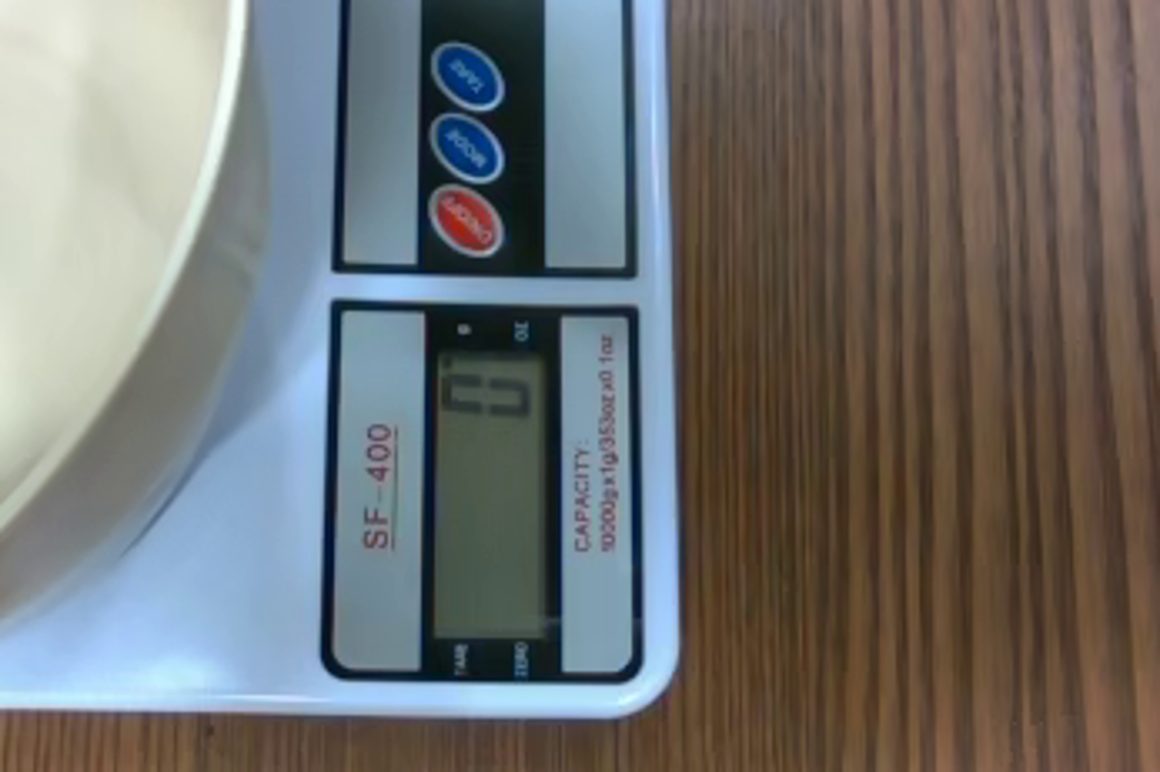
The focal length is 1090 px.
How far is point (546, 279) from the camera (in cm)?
19.9
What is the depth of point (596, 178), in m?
0.202
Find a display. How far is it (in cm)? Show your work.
Location: (493, 379)
Edges: (489, 637), (493, 353)
Span in the image = sqrt((493 - 489)^2 + (637 - 353)^2) = 284 px
Real span: about 5.1 cm
Depth = focal length * real span / span in the image = 1090 * 5.1 / 284 = 19.6 cm
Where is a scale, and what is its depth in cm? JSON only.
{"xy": [402, 559], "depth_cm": 19.1}
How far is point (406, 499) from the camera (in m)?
0.193
